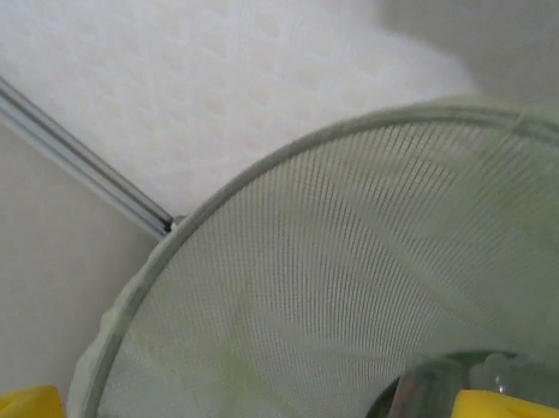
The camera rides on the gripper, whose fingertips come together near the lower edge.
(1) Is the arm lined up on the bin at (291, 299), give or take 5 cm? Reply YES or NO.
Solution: NO.
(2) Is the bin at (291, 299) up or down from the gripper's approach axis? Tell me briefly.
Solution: It's down in the gripper's frame.
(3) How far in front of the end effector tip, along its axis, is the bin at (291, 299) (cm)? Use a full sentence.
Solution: Depth-wise, along the approach, the bin at (291, 299) lies in front of the fingers by 20.2 cm.
